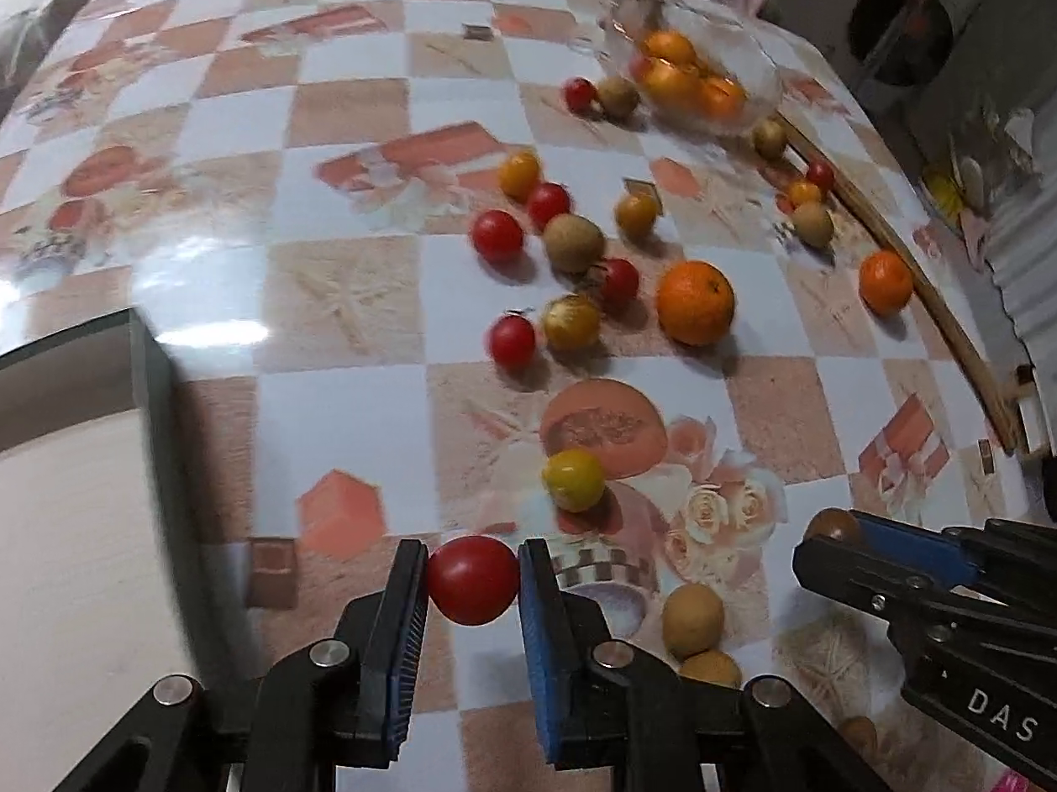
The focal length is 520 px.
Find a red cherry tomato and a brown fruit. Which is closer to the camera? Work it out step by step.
Red cherry tomato: at (470, 574), depth ≈ 11.1 cm
Brown fruit: at (694, 611), depth ≈ 15.8 cm
Comparison: 11.1 < 15.8
Closer to the camera: red cherry tomato
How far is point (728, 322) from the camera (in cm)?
19.5
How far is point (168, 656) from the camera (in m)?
0.143
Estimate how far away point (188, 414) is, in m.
0.177
